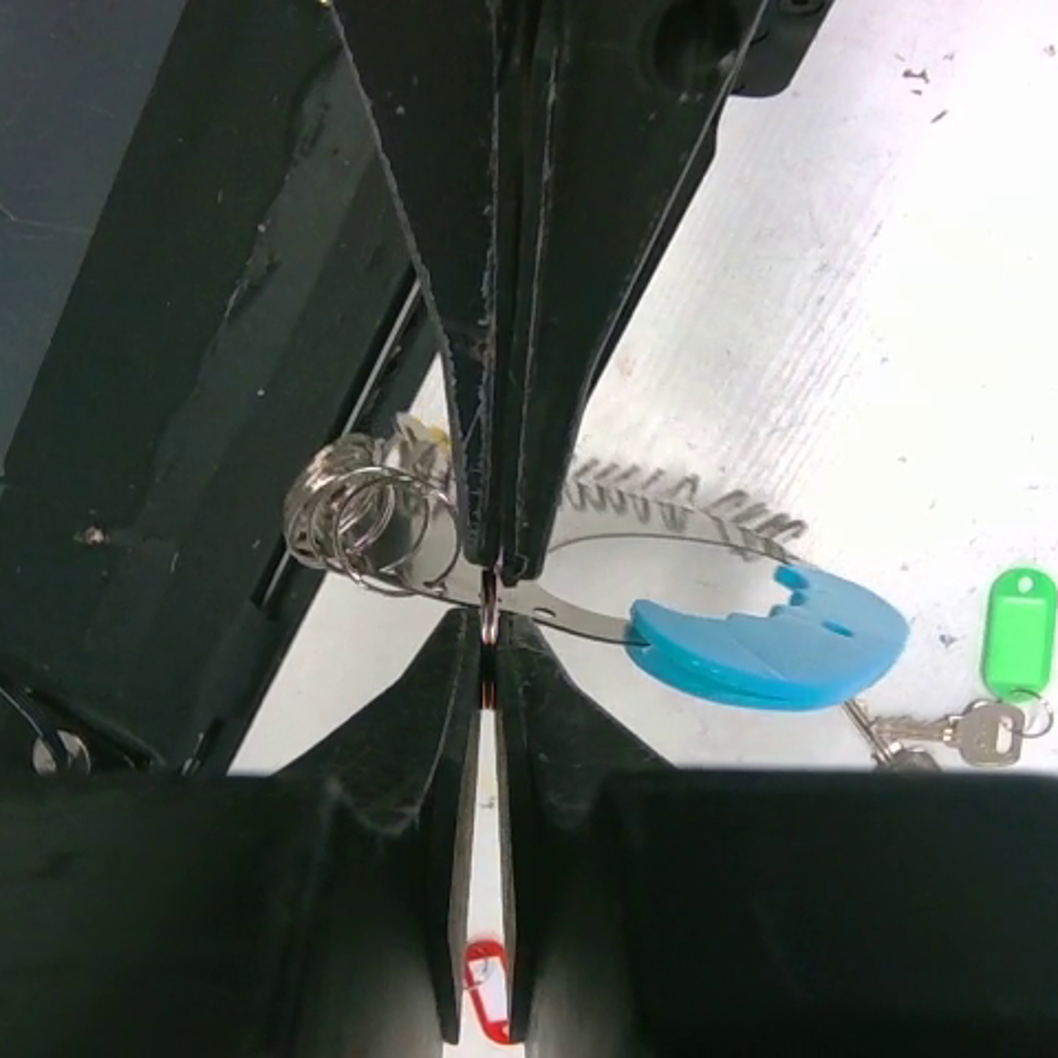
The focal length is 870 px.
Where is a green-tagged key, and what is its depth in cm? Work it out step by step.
Location: (1021, 629)
Edge pixels: (1013, 698), (1027, 569)
Size in pixels = √((1027 − 1013)² + (698 − 569)²) = 130 px
Physical size ≈ 4.8 cm
Depth = focal length × physical size / size in pixels = 870 × 4.8 / 130 = 32.1 cm
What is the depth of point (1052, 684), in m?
0.314
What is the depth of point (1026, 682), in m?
0.312
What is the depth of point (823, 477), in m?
0.321
